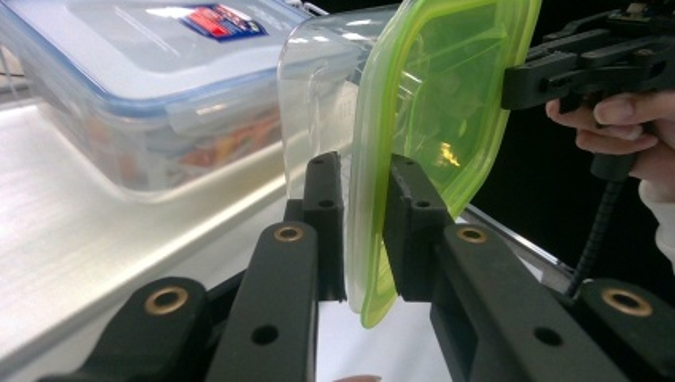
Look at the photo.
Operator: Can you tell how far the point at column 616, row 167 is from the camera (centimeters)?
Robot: Roughly 25 cm.
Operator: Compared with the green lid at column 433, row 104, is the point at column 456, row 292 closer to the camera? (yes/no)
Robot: Yes.
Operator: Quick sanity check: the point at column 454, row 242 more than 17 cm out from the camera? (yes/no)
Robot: No.
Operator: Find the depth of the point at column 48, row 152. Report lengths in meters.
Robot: Roughly 0.20 m.
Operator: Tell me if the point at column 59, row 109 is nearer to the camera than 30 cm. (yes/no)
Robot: Yes.
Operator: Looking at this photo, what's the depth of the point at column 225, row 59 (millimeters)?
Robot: Roughly 191 mm.
